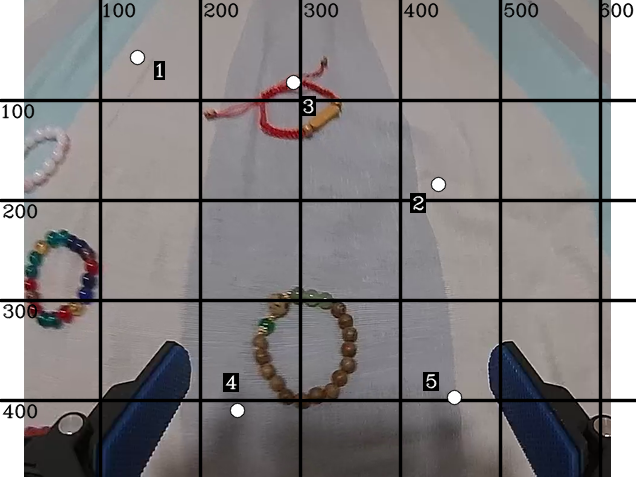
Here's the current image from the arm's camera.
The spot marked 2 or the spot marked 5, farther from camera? the spot marked 2
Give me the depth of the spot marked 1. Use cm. about 33.4 cm
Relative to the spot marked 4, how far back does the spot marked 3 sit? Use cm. about 11.1 cm
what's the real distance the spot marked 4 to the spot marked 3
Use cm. about 24.0 cm
